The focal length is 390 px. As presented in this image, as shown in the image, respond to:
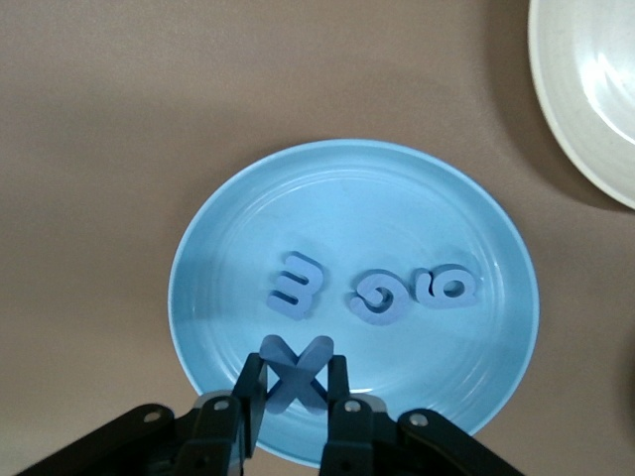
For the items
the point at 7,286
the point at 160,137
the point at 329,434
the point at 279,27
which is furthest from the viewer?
the point at 7,286

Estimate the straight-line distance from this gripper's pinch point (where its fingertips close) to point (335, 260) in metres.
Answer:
0.08

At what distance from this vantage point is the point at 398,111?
0.20m

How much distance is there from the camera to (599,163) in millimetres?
176

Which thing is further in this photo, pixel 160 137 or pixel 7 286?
pixel 7 286

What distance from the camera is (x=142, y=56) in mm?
199

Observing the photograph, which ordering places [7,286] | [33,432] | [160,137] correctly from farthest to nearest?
1. [33,432]
2. [7,286]
3. [160,137]

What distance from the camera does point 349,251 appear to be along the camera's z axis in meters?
0.22

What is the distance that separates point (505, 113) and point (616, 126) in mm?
51

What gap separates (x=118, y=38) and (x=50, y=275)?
0.15 m

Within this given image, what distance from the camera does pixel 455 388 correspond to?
0.752ft

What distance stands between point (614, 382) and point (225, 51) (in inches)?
11.55

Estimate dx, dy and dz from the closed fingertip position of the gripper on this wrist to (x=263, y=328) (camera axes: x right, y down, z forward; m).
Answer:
(-0.025, -0.009, 0.071)

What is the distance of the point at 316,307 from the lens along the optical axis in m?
0.23

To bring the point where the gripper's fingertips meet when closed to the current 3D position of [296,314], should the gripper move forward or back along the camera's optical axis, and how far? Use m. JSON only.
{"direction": "forward", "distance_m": 0.058}

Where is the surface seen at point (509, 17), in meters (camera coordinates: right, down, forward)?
(0.090, -0.107, 0.181)

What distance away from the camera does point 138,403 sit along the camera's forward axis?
26.6 centimetres

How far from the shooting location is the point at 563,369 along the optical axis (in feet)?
0.76

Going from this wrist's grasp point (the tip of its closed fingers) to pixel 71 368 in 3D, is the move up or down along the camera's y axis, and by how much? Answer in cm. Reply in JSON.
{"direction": "down", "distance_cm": 2.4}

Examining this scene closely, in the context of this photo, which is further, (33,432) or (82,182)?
(33,432)

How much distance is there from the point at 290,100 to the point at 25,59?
14.4 centimetres

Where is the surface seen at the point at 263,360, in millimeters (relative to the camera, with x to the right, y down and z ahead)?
(-23, 47, 153)

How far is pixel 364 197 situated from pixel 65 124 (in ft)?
0.56

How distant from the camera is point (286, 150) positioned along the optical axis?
0.18m

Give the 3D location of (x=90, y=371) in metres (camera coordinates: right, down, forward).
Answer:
(-0.158, 0.089, 0.261)

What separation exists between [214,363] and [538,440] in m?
0.21
